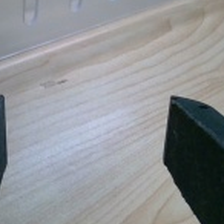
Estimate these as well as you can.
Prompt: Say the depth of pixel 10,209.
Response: About 7.9 in

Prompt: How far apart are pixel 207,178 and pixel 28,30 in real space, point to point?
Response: About 8.5 in

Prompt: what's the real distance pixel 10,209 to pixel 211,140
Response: About 6.0 in

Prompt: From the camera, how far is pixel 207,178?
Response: About 3.5 in

